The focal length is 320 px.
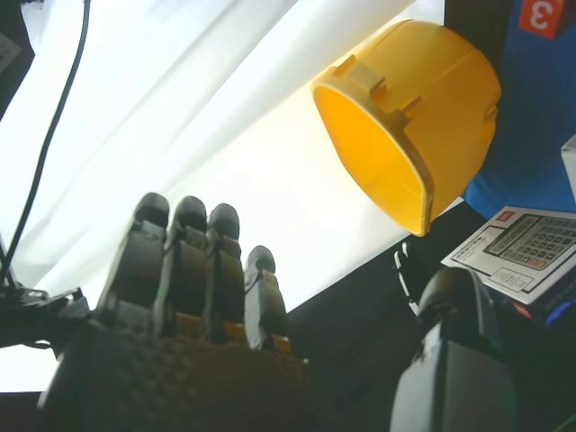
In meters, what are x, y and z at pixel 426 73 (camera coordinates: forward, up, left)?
(0.255, 0.145, -0.110)

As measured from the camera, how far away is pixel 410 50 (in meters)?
0.26

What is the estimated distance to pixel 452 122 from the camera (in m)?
0.27

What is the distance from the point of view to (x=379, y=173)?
0.48 meters

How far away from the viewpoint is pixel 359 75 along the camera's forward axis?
259 millimetres

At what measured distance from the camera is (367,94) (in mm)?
250

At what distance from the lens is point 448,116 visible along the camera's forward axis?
0.26 meters

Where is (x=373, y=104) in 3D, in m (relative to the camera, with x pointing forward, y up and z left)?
(0.248, 0.112, -0.063)

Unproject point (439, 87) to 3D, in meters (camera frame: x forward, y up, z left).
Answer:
(0.256, 0.133, -0.121)

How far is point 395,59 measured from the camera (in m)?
0.26

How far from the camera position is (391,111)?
24.6cm

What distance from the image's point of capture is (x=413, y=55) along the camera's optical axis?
261mm
